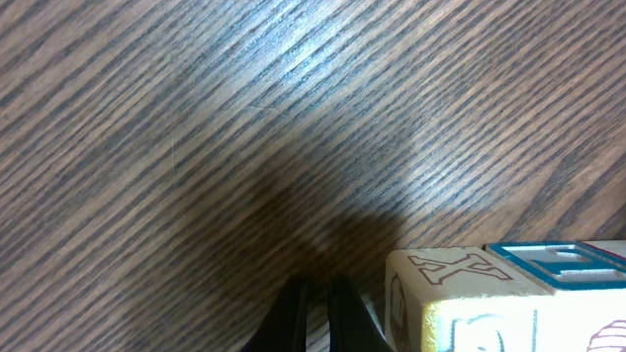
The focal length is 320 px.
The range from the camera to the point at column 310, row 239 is 4 in.
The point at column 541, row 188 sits 4 in from the camera.
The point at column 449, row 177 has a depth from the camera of 4 in.
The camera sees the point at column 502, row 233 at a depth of 4 in.
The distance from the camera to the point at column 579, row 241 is 4 in.
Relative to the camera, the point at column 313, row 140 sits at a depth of 4 in.
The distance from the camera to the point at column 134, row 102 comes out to 3 in.
